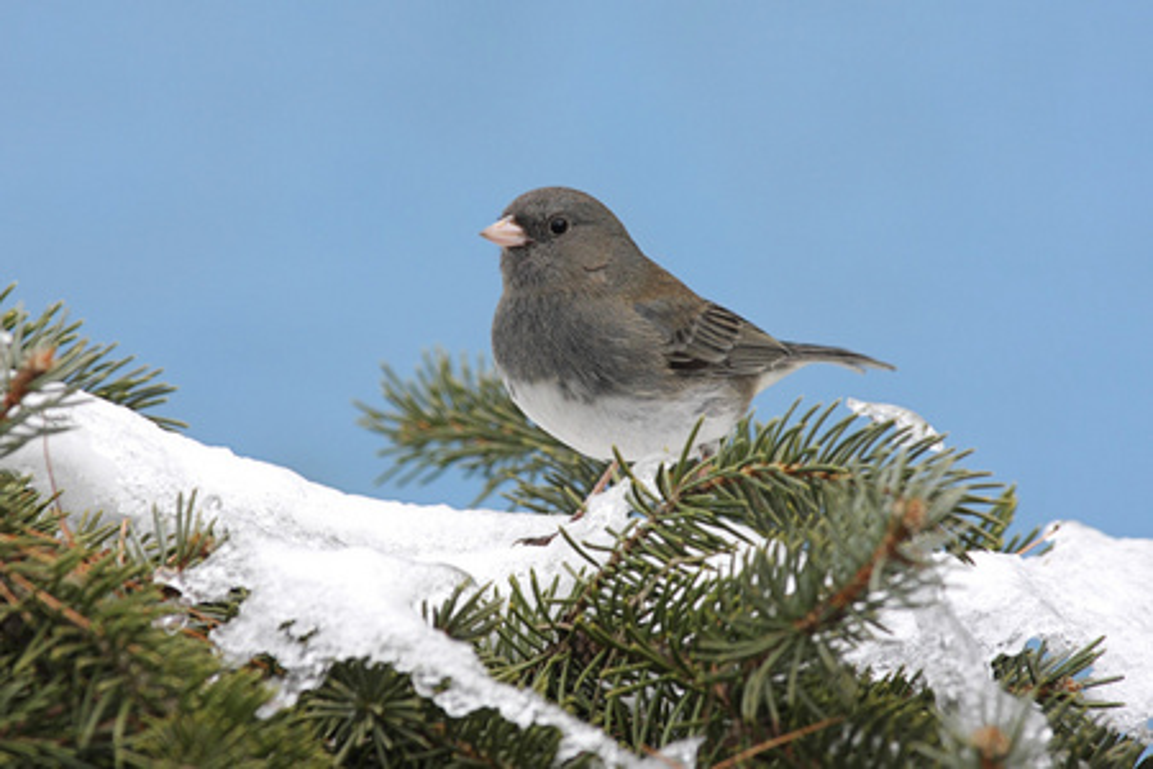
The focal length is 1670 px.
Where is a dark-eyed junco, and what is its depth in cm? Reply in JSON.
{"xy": [621, 337], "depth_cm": 53.7}
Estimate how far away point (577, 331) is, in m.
0.538
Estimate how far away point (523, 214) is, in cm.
57.6
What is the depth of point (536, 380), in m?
0.521
